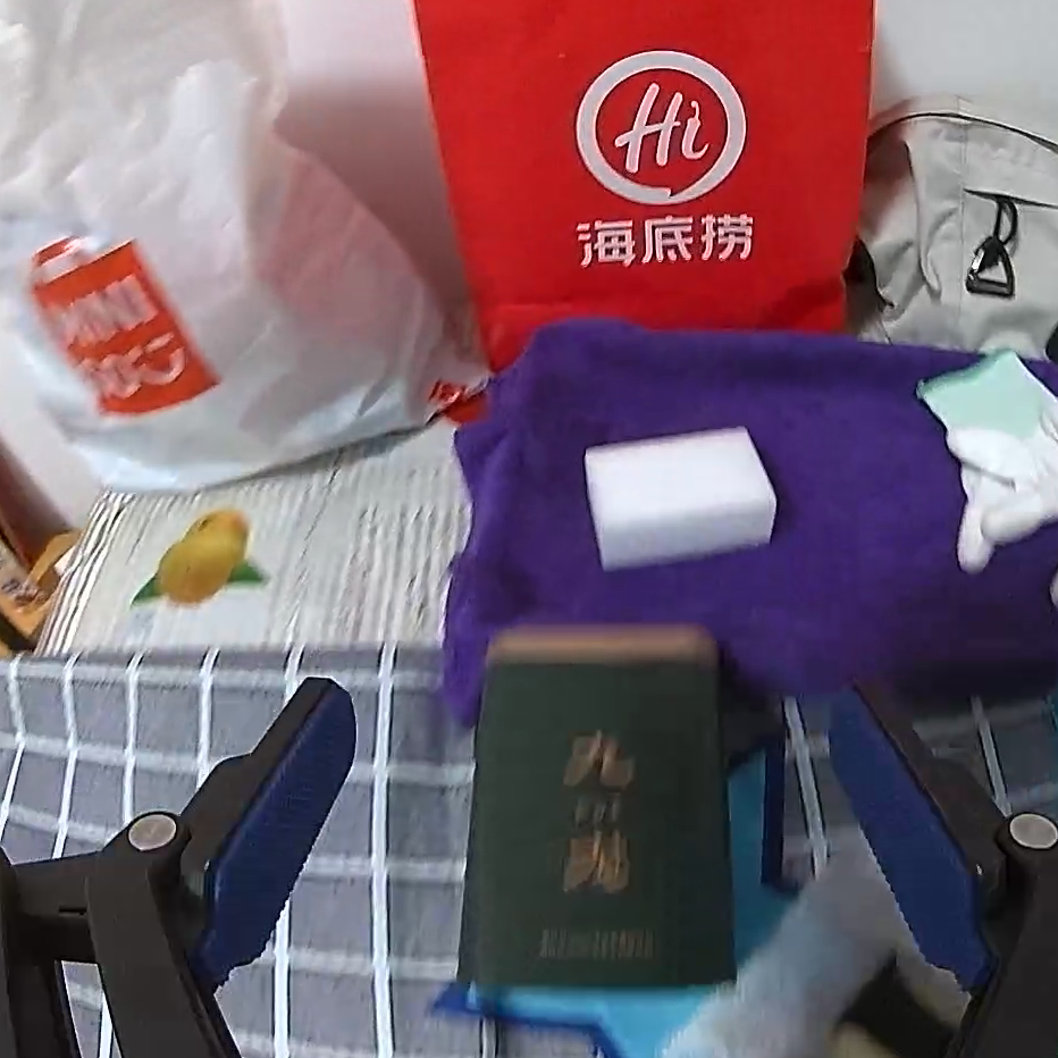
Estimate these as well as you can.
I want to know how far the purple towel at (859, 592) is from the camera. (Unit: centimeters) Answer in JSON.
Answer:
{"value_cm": 30.1}
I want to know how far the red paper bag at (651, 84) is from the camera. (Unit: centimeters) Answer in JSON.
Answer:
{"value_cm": 29.4}
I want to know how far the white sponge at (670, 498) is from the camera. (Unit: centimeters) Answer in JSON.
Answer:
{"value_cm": 30.5}
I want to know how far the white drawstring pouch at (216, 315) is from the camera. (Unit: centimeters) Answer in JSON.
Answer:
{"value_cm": 27.2}
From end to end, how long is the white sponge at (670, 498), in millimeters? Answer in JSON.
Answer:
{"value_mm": 83}
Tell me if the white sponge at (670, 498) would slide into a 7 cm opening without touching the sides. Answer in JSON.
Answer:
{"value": true}
